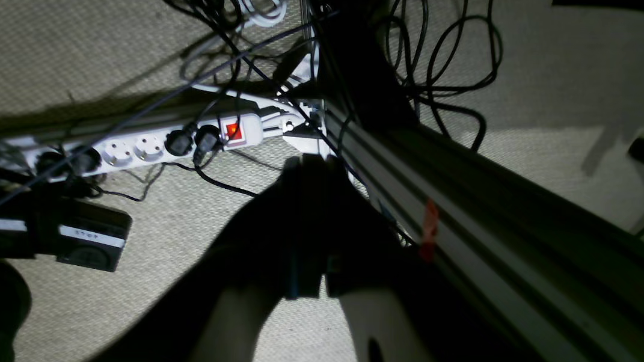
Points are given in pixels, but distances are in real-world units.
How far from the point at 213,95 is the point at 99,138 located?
0.493 ft

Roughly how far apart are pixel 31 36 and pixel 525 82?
2.334 ft

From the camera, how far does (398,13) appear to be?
0.453 meters

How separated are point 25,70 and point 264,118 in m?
0.302

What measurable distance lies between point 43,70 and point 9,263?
0.324 m

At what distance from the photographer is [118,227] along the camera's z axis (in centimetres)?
47.5

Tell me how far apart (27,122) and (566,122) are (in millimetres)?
864

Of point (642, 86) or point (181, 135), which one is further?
point (642, 86)

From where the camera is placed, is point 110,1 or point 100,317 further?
point 100,317

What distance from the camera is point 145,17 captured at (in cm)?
38.9

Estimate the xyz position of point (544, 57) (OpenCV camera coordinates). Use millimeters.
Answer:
(360, -200, 543)

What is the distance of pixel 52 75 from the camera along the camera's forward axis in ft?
1.298

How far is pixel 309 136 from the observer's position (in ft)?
1.436

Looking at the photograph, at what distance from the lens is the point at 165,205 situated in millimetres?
499

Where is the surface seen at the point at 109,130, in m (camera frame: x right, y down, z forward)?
(-0.269, -0.064, 0.402)

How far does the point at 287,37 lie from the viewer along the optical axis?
422 mm

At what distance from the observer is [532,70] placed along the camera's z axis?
551 millimetres

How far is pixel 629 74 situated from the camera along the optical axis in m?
0.591

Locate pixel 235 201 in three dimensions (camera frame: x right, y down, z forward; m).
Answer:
(-0.140, 0.033, 0.519)

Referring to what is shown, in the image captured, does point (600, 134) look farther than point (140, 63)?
Yes

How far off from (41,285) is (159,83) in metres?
0.412
